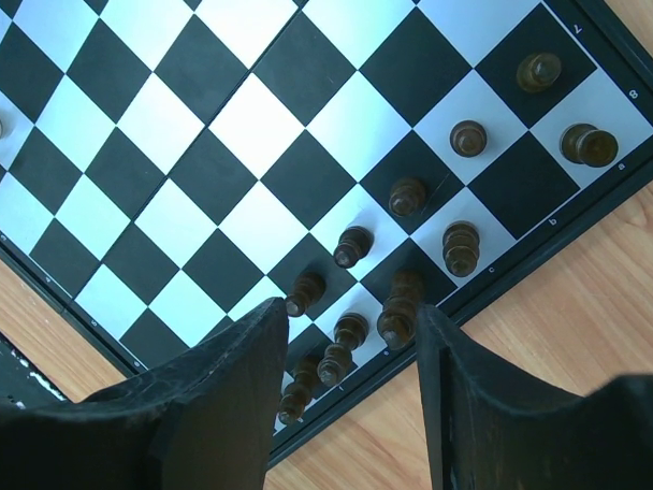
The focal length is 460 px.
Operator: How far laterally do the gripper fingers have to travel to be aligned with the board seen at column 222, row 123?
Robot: That's 6.5 centimetres left.
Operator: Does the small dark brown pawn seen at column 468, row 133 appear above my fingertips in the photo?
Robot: Yes.
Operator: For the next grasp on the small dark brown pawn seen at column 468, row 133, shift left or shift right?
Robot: Right, no doubt.
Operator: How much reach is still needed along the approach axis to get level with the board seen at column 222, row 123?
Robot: The board seen at column 222, row 123 is 11.0 centimetres ahead.
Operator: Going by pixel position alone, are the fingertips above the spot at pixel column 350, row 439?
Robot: Yes.
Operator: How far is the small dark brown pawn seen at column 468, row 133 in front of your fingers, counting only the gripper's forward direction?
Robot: Roughly 6.8 centimetres.
